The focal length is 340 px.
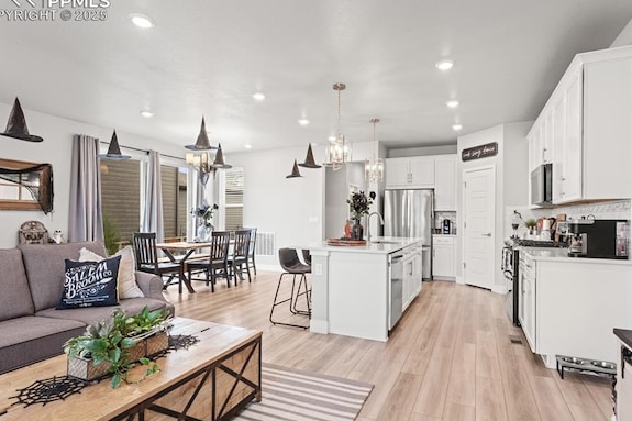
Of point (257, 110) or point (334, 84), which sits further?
point (257, 110)

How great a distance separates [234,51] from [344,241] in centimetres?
223

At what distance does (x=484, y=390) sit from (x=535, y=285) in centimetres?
101

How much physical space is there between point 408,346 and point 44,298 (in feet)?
10.4

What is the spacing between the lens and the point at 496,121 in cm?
542

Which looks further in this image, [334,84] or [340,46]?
[334,84]

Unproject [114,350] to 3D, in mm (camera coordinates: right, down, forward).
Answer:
(-906, 631, 1533)

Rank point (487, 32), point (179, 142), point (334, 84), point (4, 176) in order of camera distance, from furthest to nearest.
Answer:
1. point (179, 142)
2. point (4, 176)
3. point (334, 84)
4. point (487, 32)

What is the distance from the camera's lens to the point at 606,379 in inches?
100

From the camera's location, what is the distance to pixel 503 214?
5473 millimetres

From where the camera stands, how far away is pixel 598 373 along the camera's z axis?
251cm

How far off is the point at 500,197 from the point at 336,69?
12.1 ft

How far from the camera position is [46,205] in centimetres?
539

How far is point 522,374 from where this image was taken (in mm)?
2626

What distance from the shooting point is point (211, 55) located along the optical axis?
11.0 ft

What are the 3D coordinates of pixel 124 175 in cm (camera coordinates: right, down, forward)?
(-381, -70, 684)

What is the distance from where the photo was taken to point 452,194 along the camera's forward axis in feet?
22.2

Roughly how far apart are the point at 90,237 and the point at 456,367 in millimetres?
5977

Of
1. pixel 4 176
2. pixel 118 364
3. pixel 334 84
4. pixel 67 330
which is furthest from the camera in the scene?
pixel 4 176

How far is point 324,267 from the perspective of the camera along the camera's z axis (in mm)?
3640

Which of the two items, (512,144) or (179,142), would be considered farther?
(179,142)

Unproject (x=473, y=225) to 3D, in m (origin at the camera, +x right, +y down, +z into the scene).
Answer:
(2.87, 0.28, 6.07)

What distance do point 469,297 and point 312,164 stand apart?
3241 mm
